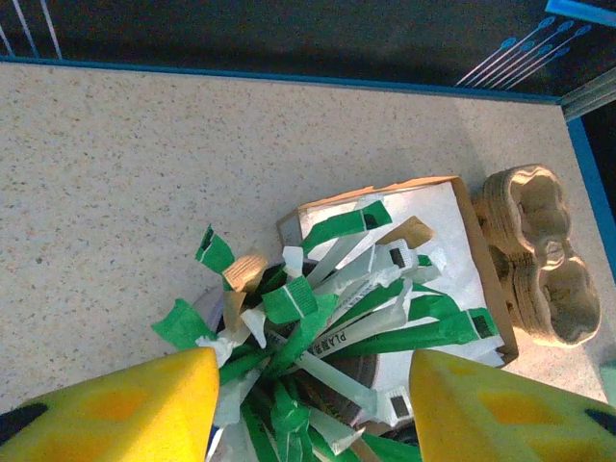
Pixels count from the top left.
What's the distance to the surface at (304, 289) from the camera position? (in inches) 5.5 inches
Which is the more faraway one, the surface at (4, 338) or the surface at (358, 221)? The surface at (4, 338)
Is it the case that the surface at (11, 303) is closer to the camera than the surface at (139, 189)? Yes
